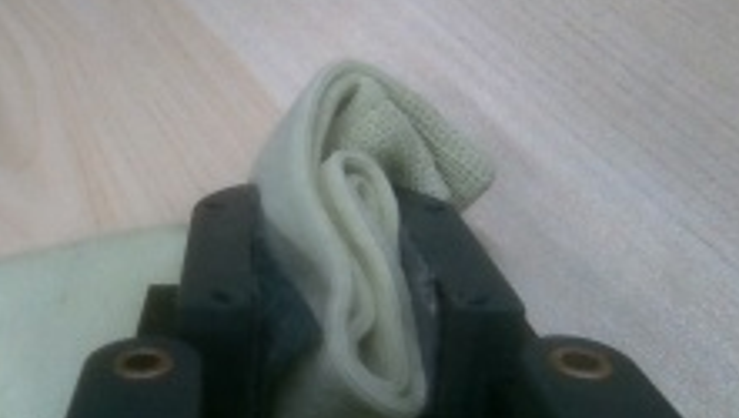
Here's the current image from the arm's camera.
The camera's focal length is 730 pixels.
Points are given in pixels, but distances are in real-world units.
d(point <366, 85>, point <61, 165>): 0.08 m
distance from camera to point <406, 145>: 0.11 m
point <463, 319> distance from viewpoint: 0.08 m
